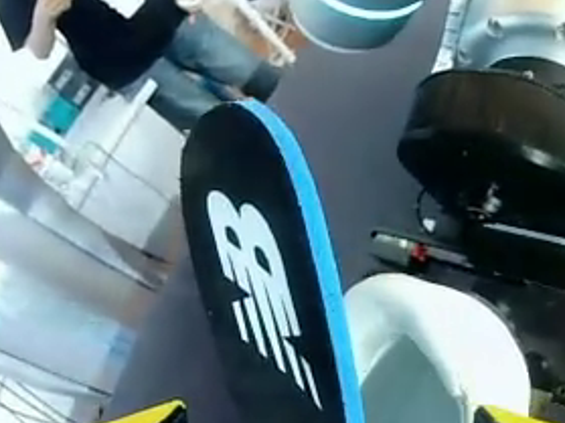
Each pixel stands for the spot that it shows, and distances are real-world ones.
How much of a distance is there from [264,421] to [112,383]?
2.359 feet

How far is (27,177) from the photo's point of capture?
0.631 m

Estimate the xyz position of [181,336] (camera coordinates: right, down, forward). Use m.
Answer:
(-0.096, 0.114, 0.377)

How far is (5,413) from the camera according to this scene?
2.769 ft

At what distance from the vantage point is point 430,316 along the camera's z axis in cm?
11.5

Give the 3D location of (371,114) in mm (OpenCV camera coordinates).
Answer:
(79, -89, 374)

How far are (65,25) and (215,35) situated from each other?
1.513 feet

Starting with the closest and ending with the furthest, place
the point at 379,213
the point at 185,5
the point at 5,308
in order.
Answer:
the point at 379,213
the point at 5,308
the point at 185,5

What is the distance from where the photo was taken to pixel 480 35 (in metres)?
0.180

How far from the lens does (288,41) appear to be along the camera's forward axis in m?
2.237

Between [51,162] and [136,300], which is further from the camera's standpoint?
[51,162]

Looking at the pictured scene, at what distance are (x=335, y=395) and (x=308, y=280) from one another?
0.029 meters

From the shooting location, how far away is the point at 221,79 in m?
1.287

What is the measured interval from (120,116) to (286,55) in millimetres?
877

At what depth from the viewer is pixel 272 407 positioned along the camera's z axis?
120 mm

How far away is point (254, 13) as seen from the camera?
64.38 inches

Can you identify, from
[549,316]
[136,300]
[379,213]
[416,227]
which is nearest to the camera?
[549,316]

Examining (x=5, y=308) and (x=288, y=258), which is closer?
(x=288, y=258)

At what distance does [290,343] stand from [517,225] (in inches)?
4.68

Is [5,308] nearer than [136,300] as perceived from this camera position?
Yes

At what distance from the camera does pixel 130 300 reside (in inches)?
29.19

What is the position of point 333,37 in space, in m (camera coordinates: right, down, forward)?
(0.036, -0.134, 0.306)

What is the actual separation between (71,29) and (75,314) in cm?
87.0
